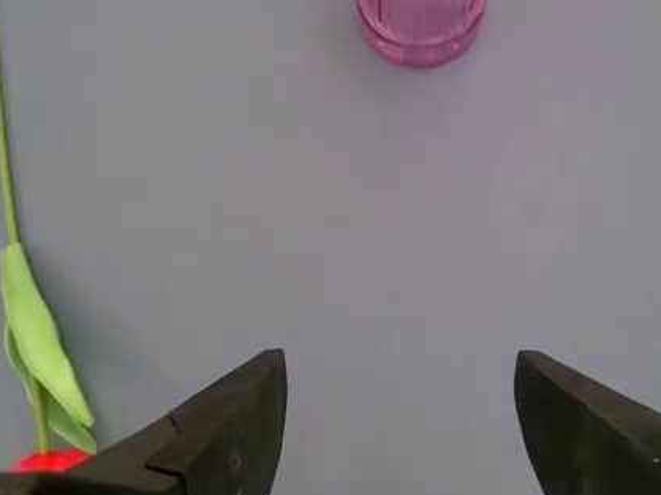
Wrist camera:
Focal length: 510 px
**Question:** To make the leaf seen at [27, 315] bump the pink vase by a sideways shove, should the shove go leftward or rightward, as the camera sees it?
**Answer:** rightward

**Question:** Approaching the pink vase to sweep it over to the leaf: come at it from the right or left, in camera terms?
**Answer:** right

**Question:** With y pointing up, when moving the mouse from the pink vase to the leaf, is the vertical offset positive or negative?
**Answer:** negative

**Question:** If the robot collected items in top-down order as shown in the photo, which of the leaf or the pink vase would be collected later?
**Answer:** the leaf

